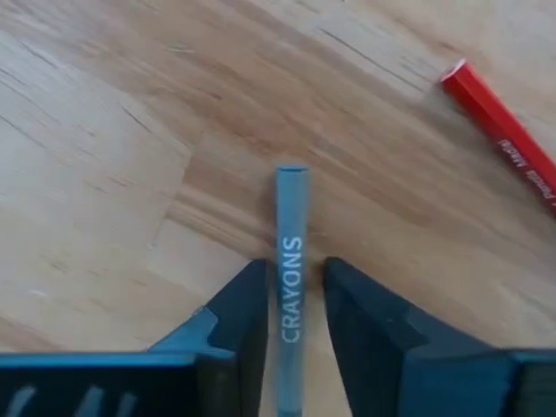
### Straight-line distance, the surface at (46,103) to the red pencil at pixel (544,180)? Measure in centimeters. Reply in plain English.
A straight line from the surface at (46,103) to the red pencil at pixel (544,180) would be 12.6 cm long.

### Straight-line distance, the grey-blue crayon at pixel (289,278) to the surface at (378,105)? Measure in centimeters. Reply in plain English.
A straight line from the grey-blue crayon at pixel (289,278) to the surface at (378,105) would be 4.9 cm long.

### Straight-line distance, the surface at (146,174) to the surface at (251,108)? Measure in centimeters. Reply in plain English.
A straight line from the surface at (146,174) to the surface at (251,108) would be 3.2 cm long.

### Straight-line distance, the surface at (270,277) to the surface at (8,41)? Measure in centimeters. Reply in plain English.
A straight line from the surface at (270,277) to the surface at (8,41) would be 8.7 cm long.

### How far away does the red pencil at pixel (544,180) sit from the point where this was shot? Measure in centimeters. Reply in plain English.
The red pencil at pixel (544,180) is at a depth of 9.7 cm.

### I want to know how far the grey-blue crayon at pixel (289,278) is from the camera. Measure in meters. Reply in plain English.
In camera coordinates, the grey-blue crayon at pixel (289,278) has a depth of 0.099 m.

